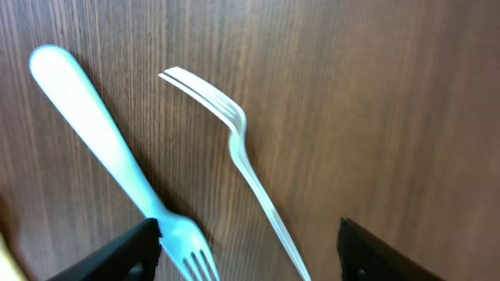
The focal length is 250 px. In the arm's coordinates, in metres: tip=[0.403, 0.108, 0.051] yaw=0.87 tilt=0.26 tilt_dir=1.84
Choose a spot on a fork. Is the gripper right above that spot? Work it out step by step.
Fork: pixel (61, 78)
Spot straight below the gripper: (234, 172)
Offset right in the picture ≈ -0.085 m
Offset up in the picture ≈ 0.055 m
Picture right, in the arm's axes = (cos(yaw), sin(yaw)) = (cos(0.87), sin(0.87)) = (0.645, 0.764)
Picture up, in the arm's axes = (-sin(yaw), cos(yaw)) = (-0.764, 0.645)
Move = offset right × picture right + offset up × picture up = -0.085 × (0.645, 0.764) + 0.055 × (-0.764, 0.645) = (-0.097, -0.029) m
Target = tip + move = (0.403, 0.108) + (-0.097, -0.029) = (0.306, 0.079) m
Distance to move = √((-0.097)² + (-0.029)²) = 0.101 m
Lined up (within 0.02 m)? 0.101 ≥ 0.02, so no
